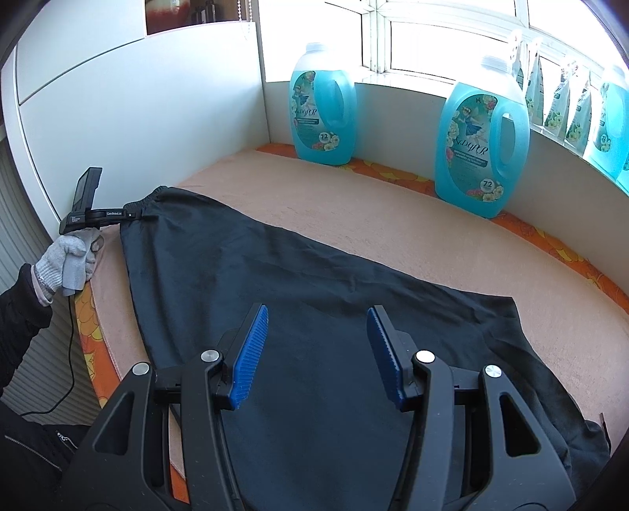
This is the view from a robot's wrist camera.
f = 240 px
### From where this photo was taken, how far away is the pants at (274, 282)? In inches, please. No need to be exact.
11 in

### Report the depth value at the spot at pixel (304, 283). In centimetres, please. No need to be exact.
26 cm

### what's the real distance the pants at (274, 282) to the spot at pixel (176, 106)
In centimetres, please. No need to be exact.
45 cm

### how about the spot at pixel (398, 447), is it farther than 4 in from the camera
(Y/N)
Y

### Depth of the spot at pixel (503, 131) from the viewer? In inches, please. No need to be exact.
11 in

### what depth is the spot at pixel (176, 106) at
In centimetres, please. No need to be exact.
39 cm

